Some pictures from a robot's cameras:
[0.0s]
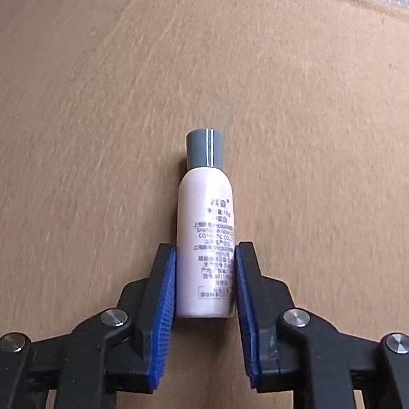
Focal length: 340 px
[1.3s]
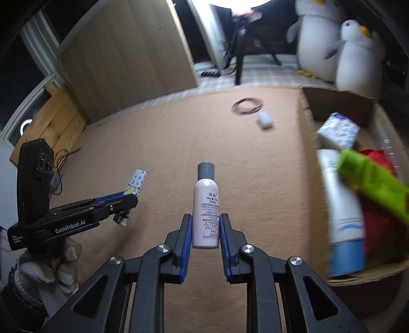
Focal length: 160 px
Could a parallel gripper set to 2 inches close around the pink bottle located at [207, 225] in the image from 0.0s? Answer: yep
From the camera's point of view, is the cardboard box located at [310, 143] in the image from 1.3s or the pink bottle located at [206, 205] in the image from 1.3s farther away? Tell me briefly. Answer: The cardboard box is the more distant one.
